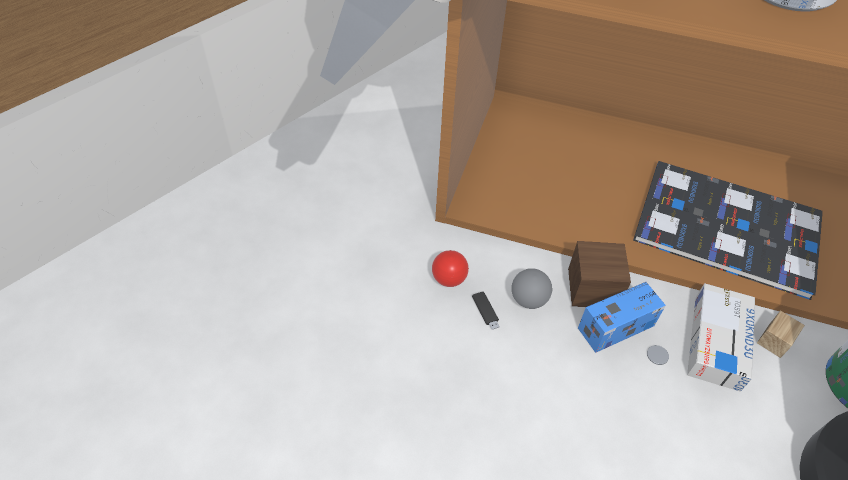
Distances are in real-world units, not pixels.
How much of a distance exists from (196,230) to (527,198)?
359 millimetres

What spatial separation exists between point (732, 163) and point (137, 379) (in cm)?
67.9

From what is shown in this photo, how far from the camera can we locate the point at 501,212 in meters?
0.73

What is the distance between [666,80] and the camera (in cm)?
75.6

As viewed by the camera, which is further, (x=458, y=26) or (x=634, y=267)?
(x=634, y=267)

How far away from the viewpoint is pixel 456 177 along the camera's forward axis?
2.373 feet

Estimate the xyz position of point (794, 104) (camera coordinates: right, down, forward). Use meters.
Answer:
(0.403, -0.147, 0.729)

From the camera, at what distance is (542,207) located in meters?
0.73

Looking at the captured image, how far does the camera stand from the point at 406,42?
0.98 meters

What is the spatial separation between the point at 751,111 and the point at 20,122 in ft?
2.48

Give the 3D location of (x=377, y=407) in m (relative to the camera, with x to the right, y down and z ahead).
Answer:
(-0.041, 0.148, 0.592)

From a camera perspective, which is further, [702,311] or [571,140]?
[571,140]

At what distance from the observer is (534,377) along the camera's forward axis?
615 millimetres

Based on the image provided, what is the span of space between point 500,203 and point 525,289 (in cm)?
13.2

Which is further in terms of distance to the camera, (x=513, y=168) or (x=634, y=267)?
(x=513, y=168)

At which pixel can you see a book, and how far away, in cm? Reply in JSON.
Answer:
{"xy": [732, 229], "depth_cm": 70.8}

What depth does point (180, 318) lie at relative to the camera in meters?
0.64

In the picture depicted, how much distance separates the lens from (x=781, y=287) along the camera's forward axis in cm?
67.0

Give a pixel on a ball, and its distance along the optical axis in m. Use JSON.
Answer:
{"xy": [531, 288], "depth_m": 0.634}
